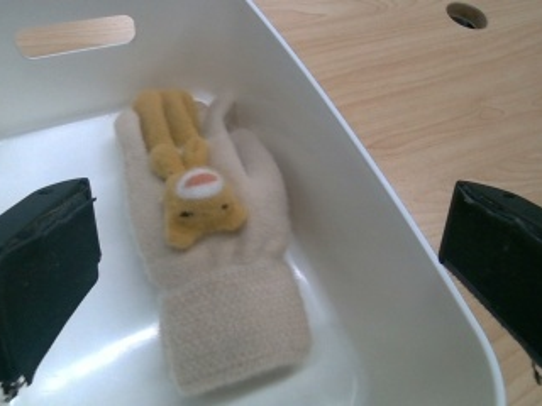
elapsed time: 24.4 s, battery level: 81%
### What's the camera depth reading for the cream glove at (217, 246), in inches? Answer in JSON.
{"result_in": 7.3}

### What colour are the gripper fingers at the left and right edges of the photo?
The gripper fingers are black.

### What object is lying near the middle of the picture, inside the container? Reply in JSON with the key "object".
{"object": "glove"}

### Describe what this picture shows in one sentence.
A fuzzy cream glove decorated with a mustard-yellow animal lies in a white plastic bin on a wood-grain surface, with dark gripper fingers at either side.

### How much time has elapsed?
24.4 s

